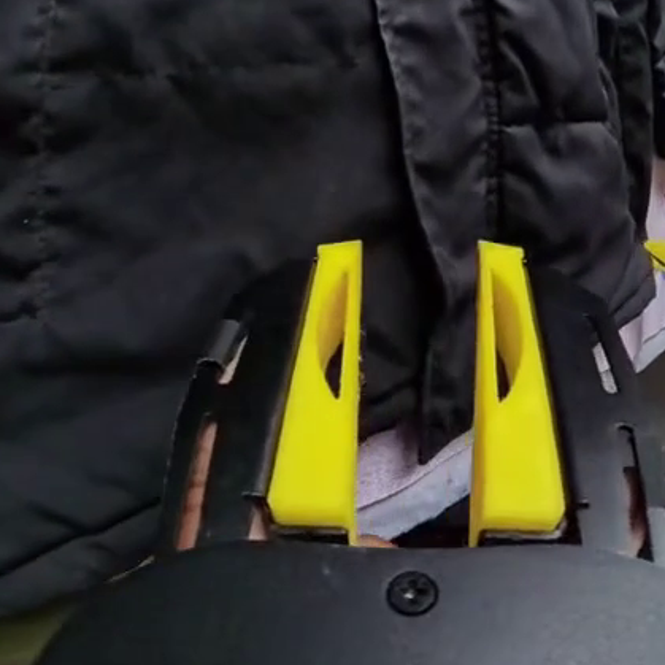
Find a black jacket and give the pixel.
(x=107, y=5)
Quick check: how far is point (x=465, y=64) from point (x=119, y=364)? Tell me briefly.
Somewhere around 17 centimeters.
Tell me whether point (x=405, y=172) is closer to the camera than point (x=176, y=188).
No
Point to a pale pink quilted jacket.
I don't see a pale pink quilted jacket.
